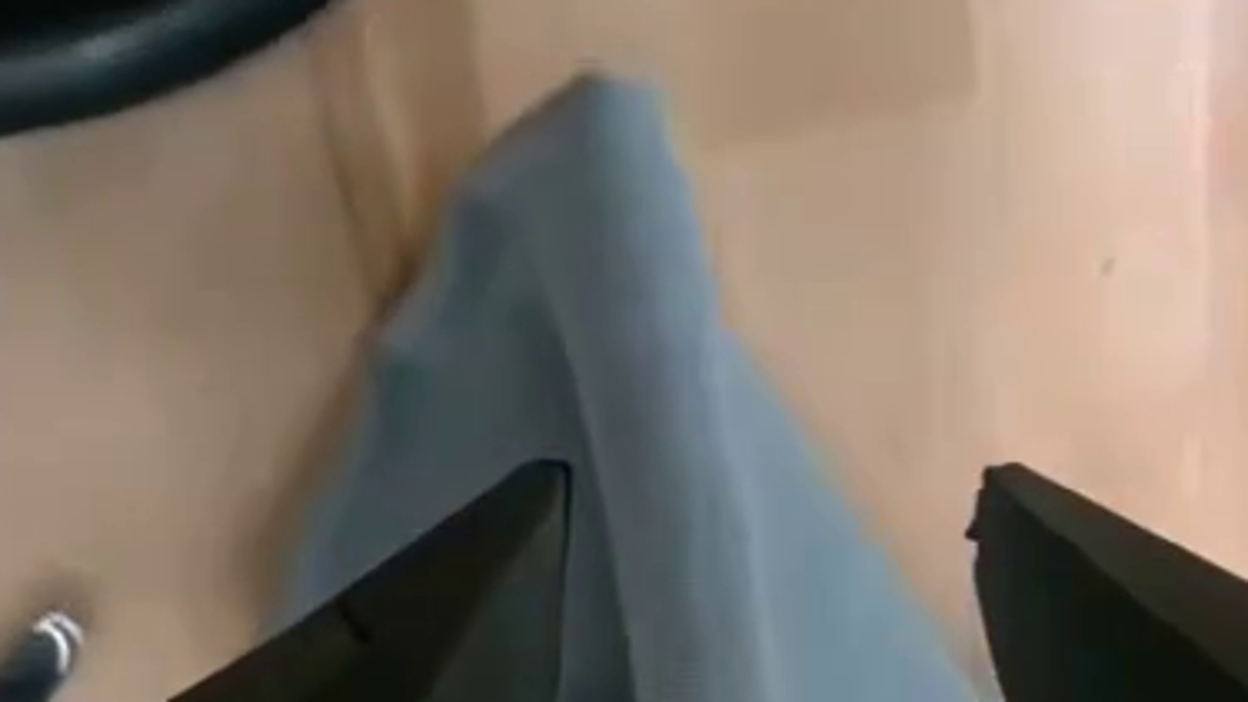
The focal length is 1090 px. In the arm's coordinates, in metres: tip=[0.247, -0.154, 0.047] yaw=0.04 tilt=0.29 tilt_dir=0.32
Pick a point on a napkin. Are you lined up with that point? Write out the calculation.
Napkin: at (637, 414)
Spot straight below the gripper: (651, 357)
Offset right in the image ~ -0.002 m
Offset up in the image ~ -0.009 m
Image right, in the arm's axes = (cos(yaw), sin(yaw)) = (cos(0.04), sin(0.04)) = (0.999, 0.040)
Image up, in the arm's axes = (-sin(yaw), cos(yaw)) = (-0.040, 0.999)
Move = offset right * image right + offset up * image up = -0.002 * (0.999, 0.040) + (-0.009) * (-0.040, 0.999) = (-0.002, -0.009) m
Goal = tip + move = (0.247, -0.154) + (-0.002, -0.009) = (0.245, -0.163) m
Length of the move = sqrt((-0.002)**2 + (-0.009)**2) = 0.009 m
Lined up (within 0.02 m)? 0.009 < 0.02, so yes
